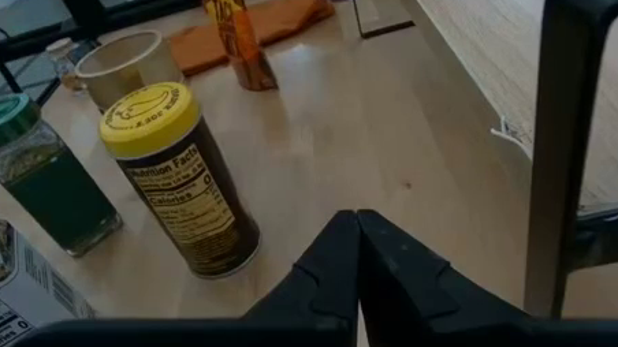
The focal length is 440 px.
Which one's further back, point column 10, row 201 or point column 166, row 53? point column 10, row 201
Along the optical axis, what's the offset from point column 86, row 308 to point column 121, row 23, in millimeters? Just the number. 447
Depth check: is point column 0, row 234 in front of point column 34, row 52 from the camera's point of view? yes
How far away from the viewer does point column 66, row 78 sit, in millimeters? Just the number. 527
